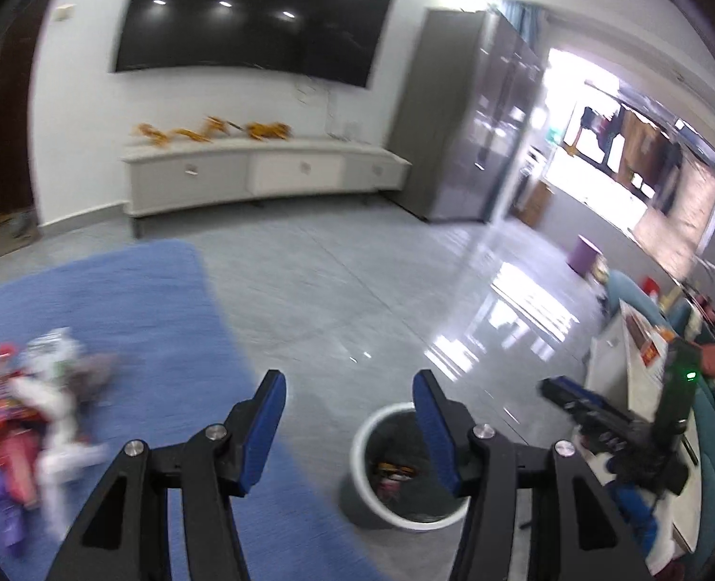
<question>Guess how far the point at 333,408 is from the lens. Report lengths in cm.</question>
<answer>around 76.0 cm</answer>
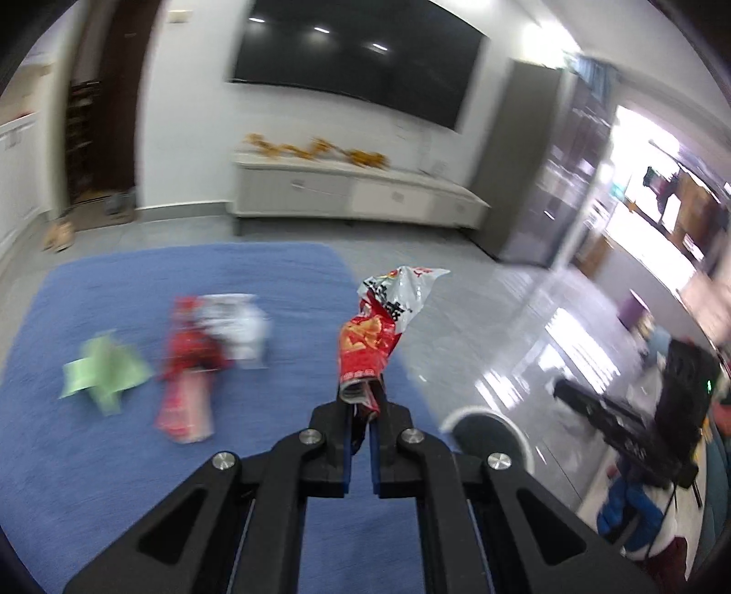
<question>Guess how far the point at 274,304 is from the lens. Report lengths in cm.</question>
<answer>around 37.0 cm</answer>
